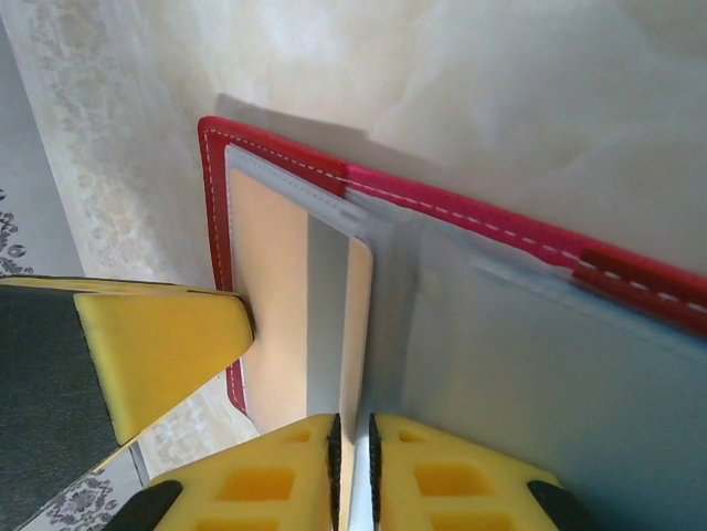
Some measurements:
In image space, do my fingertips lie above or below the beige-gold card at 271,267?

below

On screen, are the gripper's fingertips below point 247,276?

yes

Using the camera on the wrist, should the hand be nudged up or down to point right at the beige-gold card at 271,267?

up

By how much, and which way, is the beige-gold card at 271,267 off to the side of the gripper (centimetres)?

2.2 left

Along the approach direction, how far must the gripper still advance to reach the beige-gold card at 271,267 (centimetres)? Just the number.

3.2

